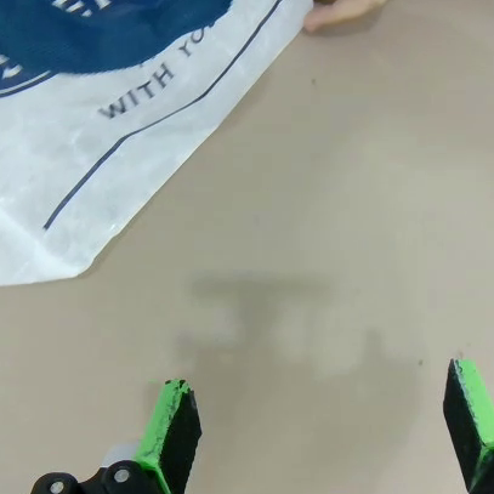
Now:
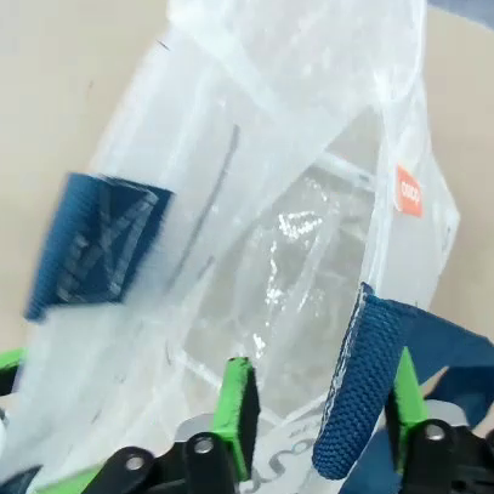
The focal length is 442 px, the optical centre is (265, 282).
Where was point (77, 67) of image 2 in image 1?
out of view
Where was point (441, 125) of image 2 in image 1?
out of view
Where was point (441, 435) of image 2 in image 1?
on the gripper
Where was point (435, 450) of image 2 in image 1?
on the gripper
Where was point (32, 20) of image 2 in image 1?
out of view
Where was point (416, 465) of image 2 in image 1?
on the gripper
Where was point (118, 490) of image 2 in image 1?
on the gripper
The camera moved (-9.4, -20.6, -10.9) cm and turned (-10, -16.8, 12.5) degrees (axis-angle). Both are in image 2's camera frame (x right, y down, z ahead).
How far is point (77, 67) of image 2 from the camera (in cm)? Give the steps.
In image 1: out of view, so can't triangulate
Estimated depth ~ 46.3 cm
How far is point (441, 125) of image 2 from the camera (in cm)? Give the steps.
In image 1: out of view, so can't triangulate
Estimated depth ~ 34.6 cm
